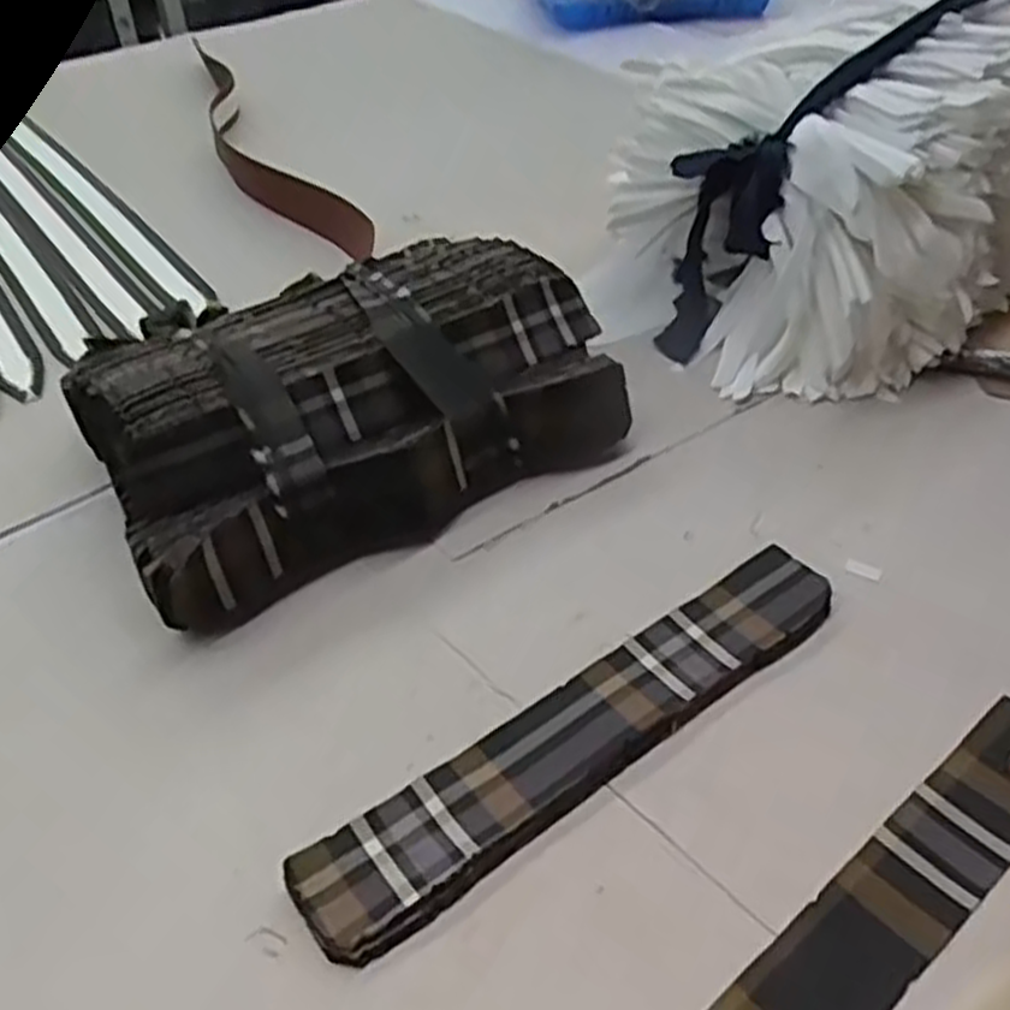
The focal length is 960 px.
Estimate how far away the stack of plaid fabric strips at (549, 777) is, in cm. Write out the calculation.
Edges: (306, 924), (831, 585)
Physical size ≈ 25.5 cm
Apparent size = √((831 - 306)² + (924 - 585)²) = 625 px
Depth = focal length · physical size / apparent size = 960 · 25.5 / 625 = 39.2 cm
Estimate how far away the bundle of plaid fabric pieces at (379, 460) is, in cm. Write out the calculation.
Edges: (121, 511), (594, 317)
Physical size ≈ 28.2 cm
Apparent size = √((594 - 121)² + (511 - 317)²) = 511 px
Depth = focal length · physical size / apparent size = 960 · 28.2 / 511 = 53.0 cm
